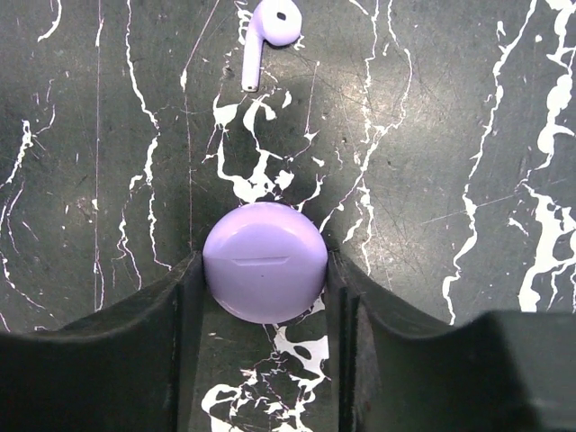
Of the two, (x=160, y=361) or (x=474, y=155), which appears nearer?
(x=160, y=361)

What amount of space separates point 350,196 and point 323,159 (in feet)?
0.06

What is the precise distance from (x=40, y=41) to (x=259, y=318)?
132 millimetres

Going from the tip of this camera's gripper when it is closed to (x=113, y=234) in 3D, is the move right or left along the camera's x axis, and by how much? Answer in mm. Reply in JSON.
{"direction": "left", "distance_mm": 66}

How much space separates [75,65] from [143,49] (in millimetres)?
27

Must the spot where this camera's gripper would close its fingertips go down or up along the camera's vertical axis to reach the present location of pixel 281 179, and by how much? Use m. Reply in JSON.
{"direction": "up", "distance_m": 0.033}

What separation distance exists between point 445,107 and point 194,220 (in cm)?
10.9

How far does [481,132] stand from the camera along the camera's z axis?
13.8cm

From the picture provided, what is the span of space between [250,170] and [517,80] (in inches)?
4.23

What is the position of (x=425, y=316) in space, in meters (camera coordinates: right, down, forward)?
(0.031, 0.022, 0.080)

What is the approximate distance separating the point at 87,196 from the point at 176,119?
0.165 feet

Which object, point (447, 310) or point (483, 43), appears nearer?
point (483, 43)

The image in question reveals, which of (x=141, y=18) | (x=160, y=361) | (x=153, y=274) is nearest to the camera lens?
(x=160, y=361)

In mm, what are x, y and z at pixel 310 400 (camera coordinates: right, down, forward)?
(11, 89, 174)

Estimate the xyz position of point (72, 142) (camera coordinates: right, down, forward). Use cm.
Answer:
(-8.6, -3.0, 13.9)

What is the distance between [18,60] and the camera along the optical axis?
13.1 centimetres

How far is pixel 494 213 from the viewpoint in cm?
14.7

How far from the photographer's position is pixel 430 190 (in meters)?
0.14

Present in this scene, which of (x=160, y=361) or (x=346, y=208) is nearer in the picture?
(x=160, y=361)

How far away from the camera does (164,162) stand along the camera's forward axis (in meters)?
0.14

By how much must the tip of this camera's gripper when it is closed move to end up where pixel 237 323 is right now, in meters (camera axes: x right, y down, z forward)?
(-0.015, 0.031, 0.013)

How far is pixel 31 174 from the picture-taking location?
5.62 inches

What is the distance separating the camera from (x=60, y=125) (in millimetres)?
137

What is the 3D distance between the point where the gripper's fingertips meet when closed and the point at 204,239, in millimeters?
29

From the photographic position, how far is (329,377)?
9.4cm

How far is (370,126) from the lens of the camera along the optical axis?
13.7 centimetres

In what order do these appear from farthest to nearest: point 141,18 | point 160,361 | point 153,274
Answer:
point 153,274, point 141,18, point 160,361
